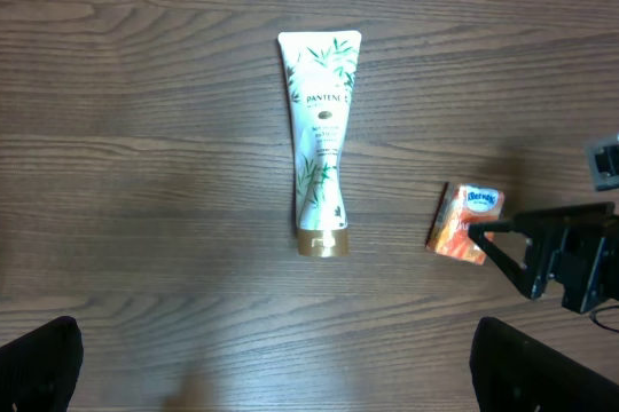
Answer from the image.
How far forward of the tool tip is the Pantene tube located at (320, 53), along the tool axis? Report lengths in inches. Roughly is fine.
12 in
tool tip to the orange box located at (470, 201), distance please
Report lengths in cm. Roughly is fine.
34 cm
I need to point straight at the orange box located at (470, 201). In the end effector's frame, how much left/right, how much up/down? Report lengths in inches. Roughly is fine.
8 in to the right and 3 in down
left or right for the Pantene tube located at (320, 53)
Right
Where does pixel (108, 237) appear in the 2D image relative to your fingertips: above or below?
Above
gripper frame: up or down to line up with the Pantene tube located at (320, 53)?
Up
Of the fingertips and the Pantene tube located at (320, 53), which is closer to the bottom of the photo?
The fingertips
